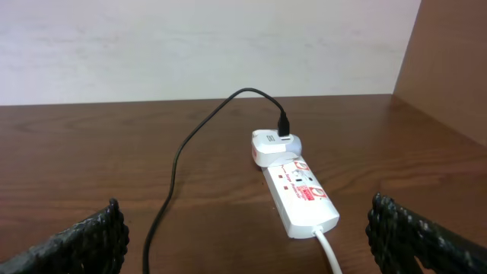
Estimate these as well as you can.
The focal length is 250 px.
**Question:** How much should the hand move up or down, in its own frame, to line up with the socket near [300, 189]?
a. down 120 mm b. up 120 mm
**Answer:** a

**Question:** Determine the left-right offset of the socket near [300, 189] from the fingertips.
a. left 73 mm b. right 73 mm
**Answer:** b

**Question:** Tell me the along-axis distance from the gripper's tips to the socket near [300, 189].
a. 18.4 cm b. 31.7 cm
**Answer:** a

